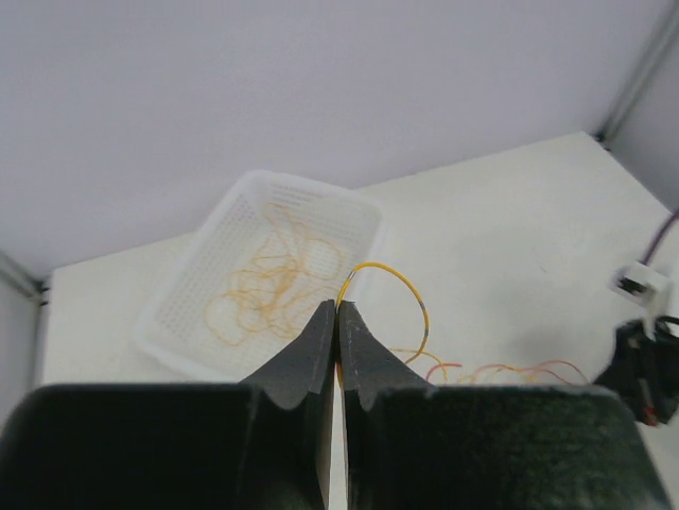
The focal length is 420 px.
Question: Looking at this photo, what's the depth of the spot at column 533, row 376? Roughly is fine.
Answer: Roughly 59 centimetres.

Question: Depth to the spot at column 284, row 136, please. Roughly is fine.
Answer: Depth: 68 centimetres.

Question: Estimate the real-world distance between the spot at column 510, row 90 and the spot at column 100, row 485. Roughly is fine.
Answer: Estimated: 86 centimetres.

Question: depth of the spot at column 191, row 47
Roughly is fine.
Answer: Roughly 53 centimetres from the viewpoint.

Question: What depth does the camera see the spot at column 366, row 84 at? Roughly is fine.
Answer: That's 64 centimetres.

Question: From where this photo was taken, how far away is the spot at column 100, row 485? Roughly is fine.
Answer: 3 centimetres or so.

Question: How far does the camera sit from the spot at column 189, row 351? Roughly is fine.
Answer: 63 centimetres, roughly.

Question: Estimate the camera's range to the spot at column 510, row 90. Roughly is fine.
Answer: Somewhere near 74 centimetres.

